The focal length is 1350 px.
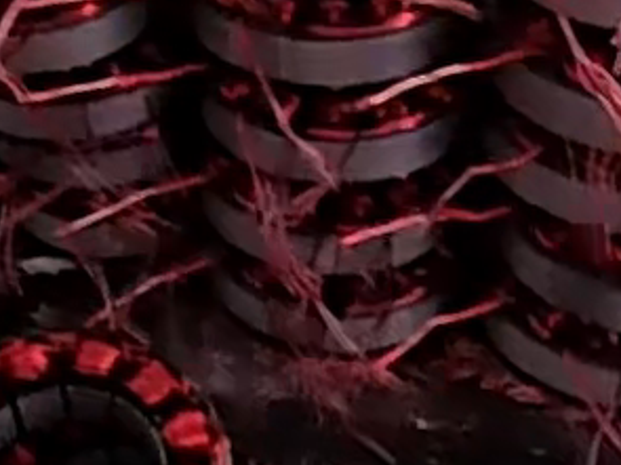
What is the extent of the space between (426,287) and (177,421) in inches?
4.70

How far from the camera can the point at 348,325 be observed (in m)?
0.430

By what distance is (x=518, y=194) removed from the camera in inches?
15.94

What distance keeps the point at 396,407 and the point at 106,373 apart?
0.106 meters

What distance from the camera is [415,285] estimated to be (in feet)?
1.455

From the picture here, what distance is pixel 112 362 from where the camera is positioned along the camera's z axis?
14.77 inches

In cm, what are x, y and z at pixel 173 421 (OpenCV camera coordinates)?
(-3.6, 5.0, 35.7)

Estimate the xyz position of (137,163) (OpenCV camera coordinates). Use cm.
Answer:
(-5.8, -2.3, 44.8)

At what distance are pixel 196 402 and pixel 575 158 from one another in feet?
0.411

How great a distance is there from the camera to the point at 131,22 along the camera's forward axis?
417mm

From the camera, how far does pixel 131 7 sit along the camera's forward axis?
1.362 feet

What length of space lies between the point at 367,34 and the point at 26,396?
0.141 m

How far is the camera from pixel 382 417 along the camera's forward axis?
0.435 metres

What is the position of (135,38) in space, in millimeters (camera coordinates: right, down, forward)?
(-55, -61, 419)

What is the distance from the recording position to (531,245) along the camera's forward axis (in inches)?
16.36

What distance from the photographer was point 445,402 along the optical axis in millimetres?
439
